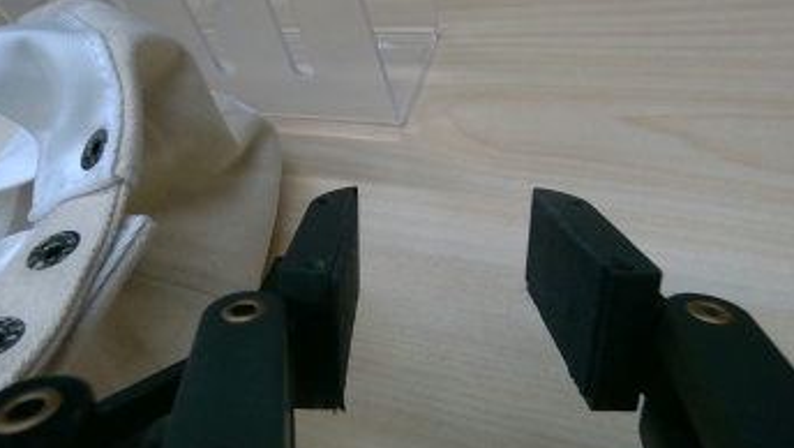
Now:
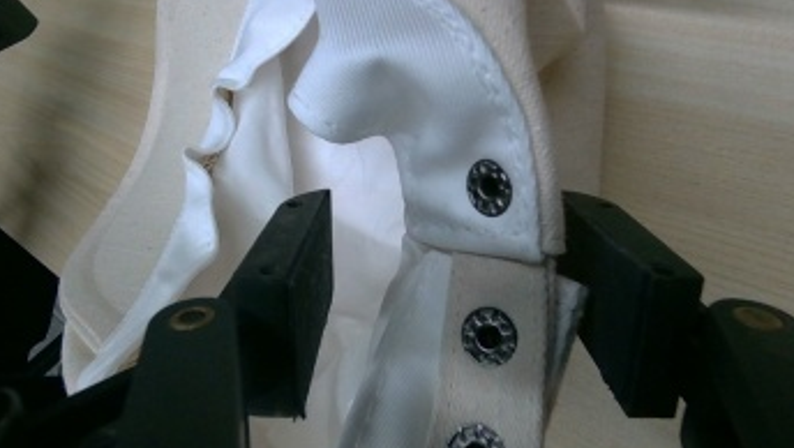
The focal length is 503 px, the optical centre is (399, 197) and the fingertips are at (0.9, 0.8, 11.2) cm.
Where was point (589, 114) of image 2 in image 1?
[256, 220]
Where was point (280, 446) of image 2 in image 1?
out of view
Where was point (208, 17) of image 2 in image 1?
out of view
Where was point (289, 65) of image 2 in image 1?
[22, 204]
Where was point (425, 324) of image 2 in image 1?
out of view
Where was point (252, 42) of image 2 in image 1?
out of view
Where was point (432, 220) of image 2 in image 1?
[51, 190]
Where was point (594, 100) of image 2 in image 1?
[262, 212]
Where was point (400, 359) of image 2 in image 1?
out of view
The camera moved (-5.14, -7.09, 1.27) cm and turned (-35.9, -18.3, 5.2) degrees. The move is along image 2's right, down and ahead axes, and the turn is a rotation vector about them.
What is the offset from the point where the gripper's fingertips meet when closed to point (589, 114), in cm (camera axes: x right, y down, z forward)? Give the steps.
Same point in image 1: (256, 220)
Lens distortion: small
Without the rotation = (256, 220) rotated by (35.9, 18.3, -5.2) degrees = (402, -121)
Disparity in y = -121 - 114 = -235 px
Pixels from centre = -121 - 197 = -318 px
Depth = (focal length * move down - pixels from centre * move ahead) / disparity = (503 * (-7.09) - (-318) * 1.27) / (-235) = (-3566.27 - (-403.86)) / (-235) = -3162.41 / (-235) = 13.5 cm
Right of the camera = (x - centre x) * depth / focal length = (589 - 399) * 13.5 / 503 = 5.1 cm
Down from the camera = (y - centre y) * depth / focal length = (114 - 197) * 13.5 / 503 = -2.2 cm
Offset = (right, down, depth) - fingertips = (5.1, -2.2, 13.5) - (0.9, 0.8, 11.2) = (4.2, -3.0, 2.3) cm
Is that point where the fingertips would close? no
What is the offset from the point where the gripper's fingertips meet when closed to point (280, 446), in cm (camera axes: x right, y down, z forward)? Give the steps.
Same point in image 1: out of view, so can't triangulate
Depth: about 21.1 cm
Right of the camera = (x - centre x) * depth / focal length = (280 - 399) * 21.1 / 503 = -5.0 cm
Down from the camera = (y - centre y) * depth / focal length = (446 - 197) * 21.1 / 503 = 10.4 cm
Offset = (right, down, depth) - fingertips = (-5.0, 10.4, 21.1) - (0.9, 0.8, 11.2) = (-5.9, 9.6, 9.9) cm
Is that point where the fingertips would close? no
